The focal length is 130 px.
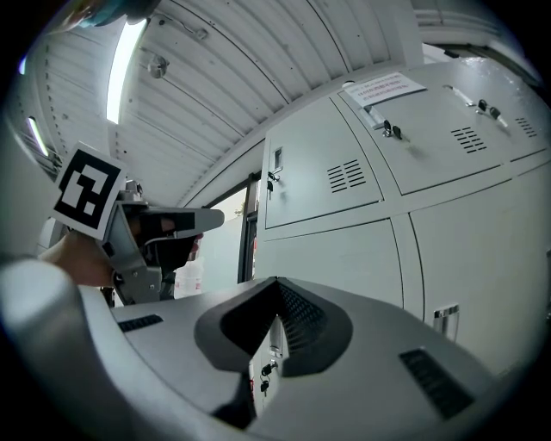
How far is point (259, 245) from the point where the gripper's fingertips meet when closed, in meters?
0.22

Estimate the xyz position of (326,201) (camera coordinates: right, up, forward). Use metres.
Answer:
(0.097, 0.027, 0.250)

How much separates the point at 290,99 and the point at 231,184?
1.59 m

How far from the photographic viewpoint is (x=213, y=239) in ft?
7.11

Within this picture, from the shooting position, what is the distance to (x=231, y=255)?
1.68m

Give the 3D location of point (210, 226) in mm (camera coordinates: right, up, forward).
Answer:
(-84, -14, 150)

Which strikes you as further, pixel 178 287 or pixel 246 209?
pixel 246 209

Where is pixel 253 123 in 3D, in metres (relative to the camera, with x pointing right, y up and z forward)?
(-0.314, 1.167, 1.442)

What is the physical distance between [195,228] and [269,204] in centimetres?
23.4

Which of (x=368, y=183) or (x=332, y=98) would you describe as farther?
(x=332, y=98)

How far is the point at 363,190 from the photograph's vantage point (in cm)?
21.0

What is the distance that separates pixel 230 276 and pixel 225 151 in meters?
1.84

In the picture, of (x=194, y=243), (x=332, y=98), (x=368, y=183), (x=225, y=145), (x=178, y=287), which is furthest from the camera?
(x=225, y=145)

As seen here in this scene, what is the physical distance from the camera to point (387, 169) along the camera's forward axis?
0.19 metres

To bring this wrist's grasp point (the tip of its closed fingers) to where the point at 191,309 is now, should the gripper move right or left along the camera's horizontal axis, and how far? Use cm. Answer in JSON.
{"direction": "left", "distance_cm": 3.7}

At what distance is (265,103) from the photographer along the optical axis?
3.966ft

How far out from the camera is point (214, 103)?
45.05 inches

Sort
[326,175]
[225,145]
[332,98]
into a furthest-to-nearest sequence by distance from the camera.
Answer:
[225,145], [332,98], [326,175]

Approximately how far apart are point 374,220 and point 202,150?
232.9 cm

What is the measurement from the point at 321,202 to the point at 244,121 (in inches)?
67.53

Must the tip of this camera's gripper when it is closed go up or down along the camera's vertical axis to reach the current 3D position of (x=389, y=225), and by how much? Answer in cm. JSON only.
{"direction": "up", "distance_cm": 3.8}

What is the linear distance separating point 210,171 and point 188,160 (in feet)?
1.48

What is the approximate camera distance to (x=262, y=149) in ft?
5.04

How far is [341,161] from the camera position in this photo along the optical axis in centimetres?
25.6

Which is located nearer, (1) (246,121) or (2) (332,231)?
(2) (332,231)

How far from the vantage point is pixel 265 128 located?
134.4 centimetres

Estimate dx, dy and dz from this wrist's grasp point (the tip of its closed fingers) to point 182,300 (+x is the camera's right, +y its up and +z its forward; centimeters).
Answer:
(-4.7, 0.5, -5.1)
